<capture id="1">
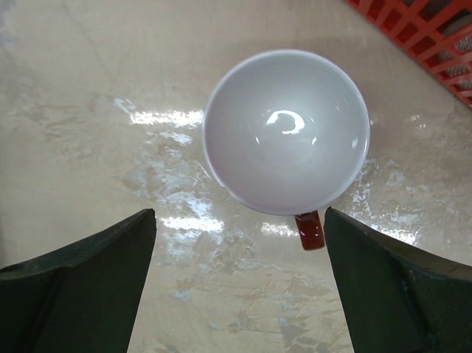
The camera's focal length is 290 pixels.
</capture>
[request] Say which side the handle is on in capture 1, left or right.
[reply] Right.
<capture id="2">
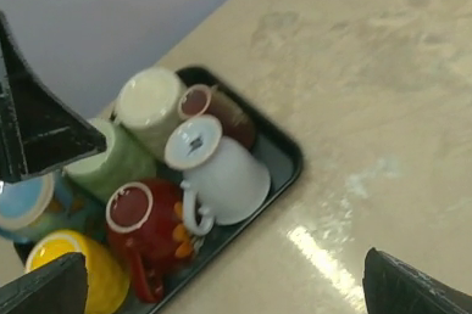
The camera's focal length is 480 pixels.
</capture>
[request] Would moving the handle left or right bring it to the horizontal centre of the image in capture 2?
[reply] Right.
